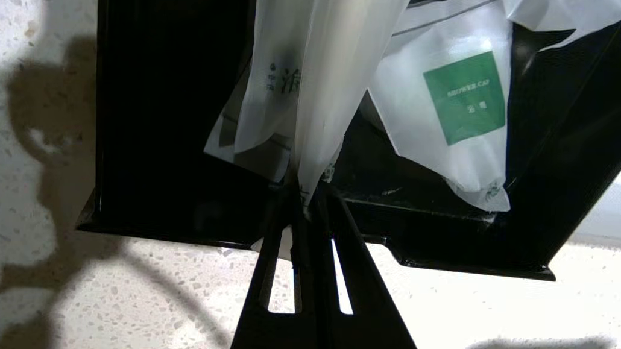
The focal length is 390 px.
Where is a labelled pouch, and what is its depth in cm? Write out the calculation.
Location: (439, 87)
Edges: (371, 99), (506, 101)
Span in the image = sqrt((506 - 371)**2 + (101 - 99)**2) = 135 px
True span ~ 5.1 cm
Distance = focal length * true span / span in the image = 390 * 5.1 / 135 = 14.7 cm
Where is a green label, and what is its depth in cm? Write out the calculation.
Location: (463, 82)
Edges: (457, 62), (481, 134)
Span in the image = sqrt((481 - 457)**2 + (134 - 62)**2) = 76 px
True span ~ 2.9 cm
Distance = focal length * true span / span in the image = 390 * 2.9 / 76 = 14.9 cm
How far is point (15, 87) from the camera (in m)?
0.157
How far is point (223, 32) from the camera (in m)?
0.156
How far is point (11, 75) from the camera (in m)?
0.155
